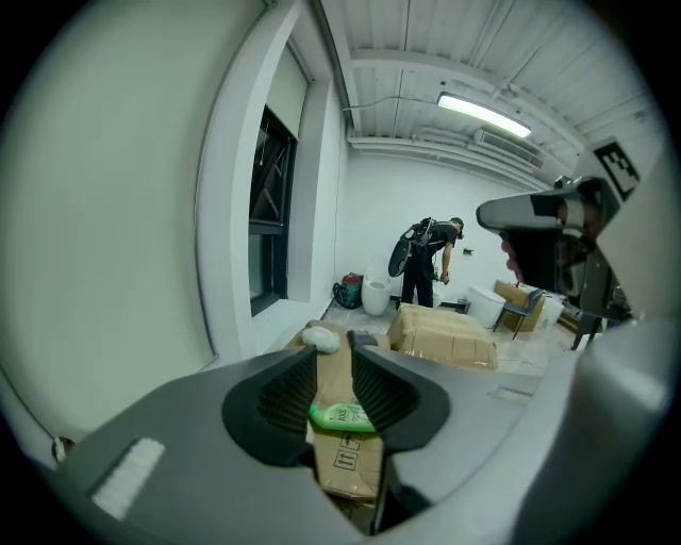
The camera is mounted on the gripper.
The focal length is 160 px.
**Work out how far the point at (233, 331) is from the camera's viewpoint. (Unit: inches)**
22.2 in

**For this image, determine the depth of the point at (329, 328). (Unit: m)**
0.867 m

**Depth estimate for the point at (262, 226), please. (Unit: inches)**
41.3 in

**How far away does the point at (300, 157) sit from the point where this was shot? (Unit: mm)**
1165 mm

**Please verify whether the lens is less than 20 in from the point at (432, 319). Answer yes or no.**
no

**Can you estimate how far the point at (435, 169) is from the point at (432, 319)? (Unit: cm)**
267.2 cm

